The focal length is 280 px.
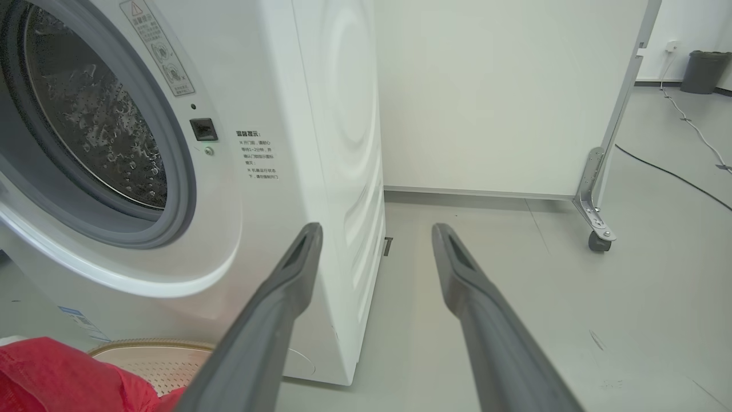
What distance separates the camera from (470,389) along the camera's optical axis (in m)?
0.46

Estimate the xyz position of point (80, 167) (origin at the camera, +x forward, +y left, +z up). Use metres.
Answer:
(0.425, 0.441, 0.089)

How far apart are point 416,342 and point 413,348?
1.6 cm

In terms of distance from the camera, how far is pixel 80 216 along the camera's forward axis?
0.38 meters

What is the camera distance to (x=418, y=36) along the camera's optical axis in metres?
0.67

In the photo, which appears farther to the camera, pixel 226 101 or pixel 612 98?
pixel 612 98

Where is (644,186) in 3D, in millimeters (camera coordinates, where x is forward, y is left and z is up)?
(947, -994, 135)

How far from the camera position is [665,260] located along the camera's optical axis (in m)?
0.66

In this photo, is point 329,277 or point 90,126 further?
point 90,126

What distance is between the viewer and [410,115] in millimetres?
772

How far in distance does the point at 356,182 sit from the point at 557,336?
48.9 cm

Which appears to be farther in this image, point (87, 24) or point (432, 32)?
point (432, 32)

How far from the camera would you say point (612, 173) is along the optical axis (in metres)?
1.05

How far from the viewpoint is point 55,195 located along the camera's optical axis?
37.5 cm

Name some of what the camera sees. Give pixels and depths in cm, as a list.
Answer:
- caster wheel (597, 240): 68.5 cm

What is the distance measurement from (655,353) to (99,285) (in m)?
0.95

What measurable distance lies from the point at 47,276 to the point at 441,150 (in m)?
0.88

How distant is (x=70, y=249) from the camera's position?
0.41 meters
